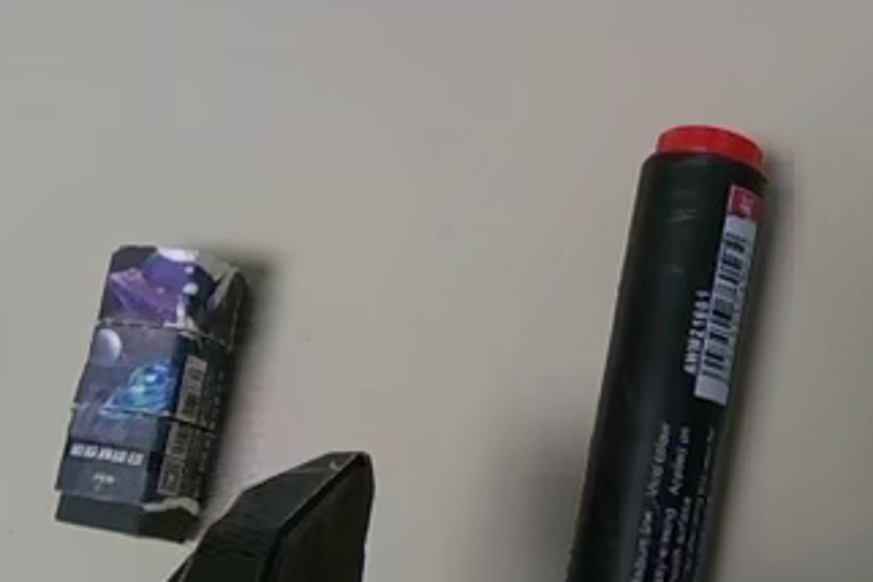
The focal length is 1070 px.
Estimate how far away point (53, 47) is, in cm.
17.9
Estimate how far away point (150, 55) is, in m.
0.17
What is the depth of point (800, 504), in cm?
14.7
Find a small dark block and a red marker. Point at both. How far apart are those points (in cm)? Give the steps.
Small dark block: pixel (153, 390), depth: about 15.8 cm
Red marker: pixel (654, 515), depth: about 14.1 cm
Gap in the image plane: about 7.5 cm
Depth gap = 15.8 - 14.1 = 1.7 cm
Straight-line distance = sqrt(gap in the image plane^2 + depth gap^2) = sqrt(7.5^2 + 1.7^2) = 7.7 cm
